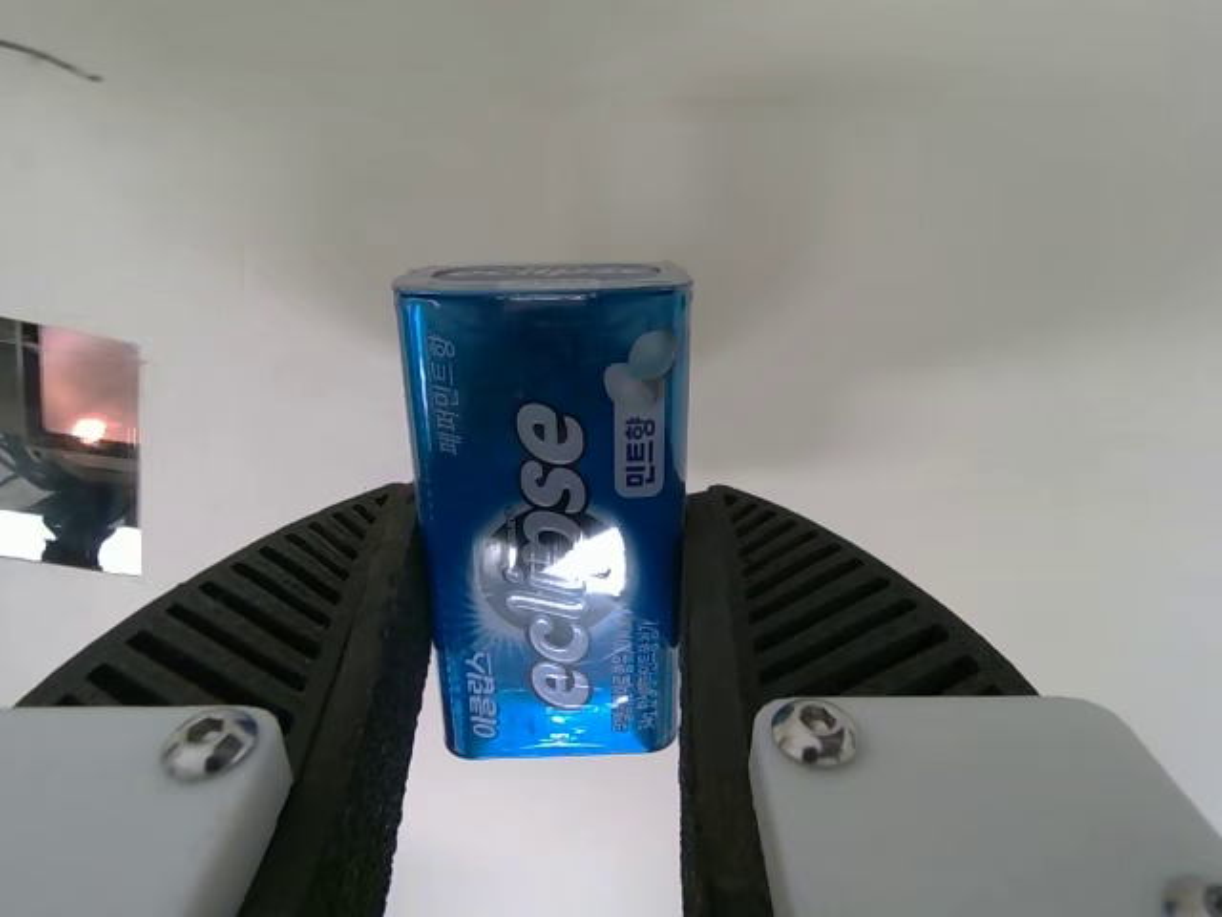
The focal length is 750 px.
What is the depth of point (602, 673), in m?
0.11
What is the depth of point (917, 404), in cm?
18.2
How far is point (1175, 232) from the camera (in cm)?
17.2
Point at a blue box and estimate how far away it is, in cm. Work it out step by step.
Position in the image: (545, 371)
Edges: (419, 513), (683, 507)
Size in the image = sqrt((683 - 419)**2 + (513 - 507)**2) = 264 px
Real size ~ 3.6 cm
Depth = focal length * real size / size in the image = 750 * 3.6 / 264 = 10.2 cm
